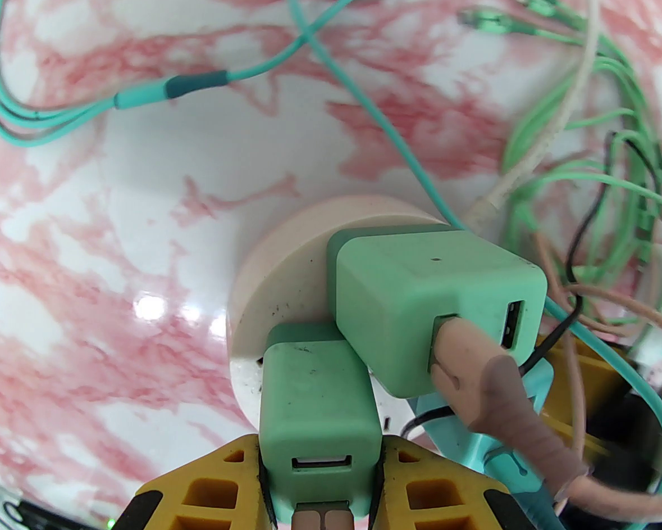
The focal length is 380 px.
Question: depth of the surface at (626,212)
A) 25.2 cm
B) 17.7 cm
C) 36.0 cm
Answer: B) 17.7 cm

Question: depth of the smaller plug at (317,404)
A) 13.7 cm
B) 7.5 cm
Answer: B) 7.5 cm

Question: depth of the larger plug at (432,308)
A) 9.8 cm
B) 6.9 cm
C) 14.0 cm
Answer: B) 6.9 cm

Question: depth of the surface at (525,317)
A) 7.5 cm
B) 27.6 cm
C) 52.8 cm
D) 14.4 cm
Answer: A) 7.5 cm

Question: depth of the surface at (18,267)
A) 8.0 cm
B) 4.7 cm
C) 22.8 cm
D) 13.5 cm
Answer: D) 13.5 cm

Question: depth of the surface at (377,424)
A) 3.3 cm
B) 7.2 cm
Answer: B) 7.2 cm

